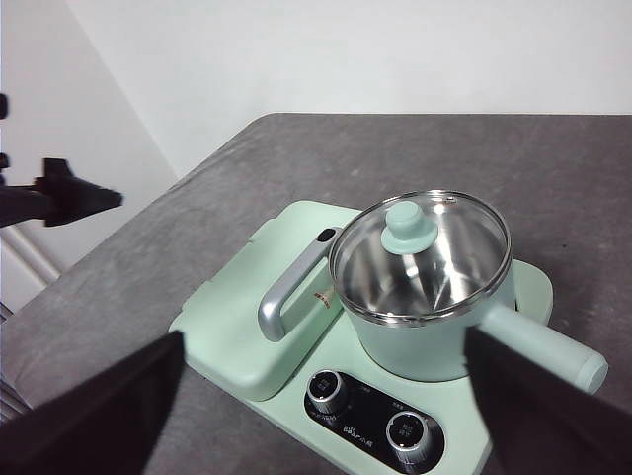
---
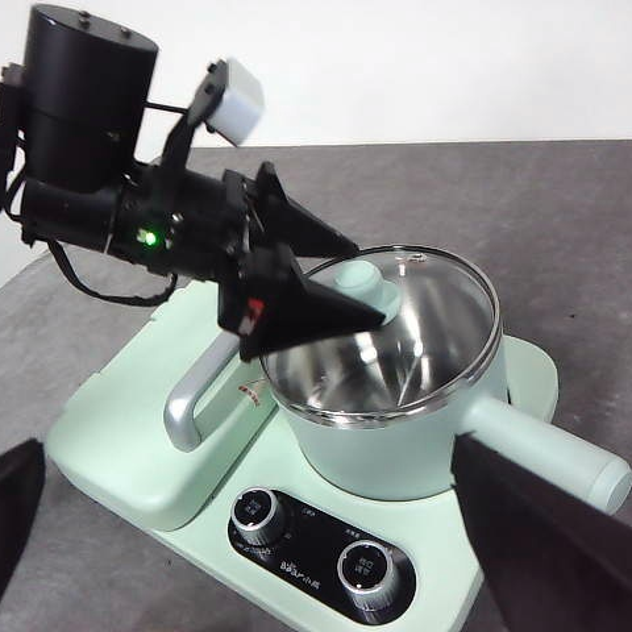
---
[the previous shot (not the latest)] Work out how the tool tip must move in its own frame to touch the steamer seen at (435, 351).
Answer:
3.5 inches to the right, then 5.6 inches down, then 7.7 inches forward
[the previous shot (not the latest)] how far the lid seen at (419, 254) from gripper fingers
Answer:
about 10.0 inches
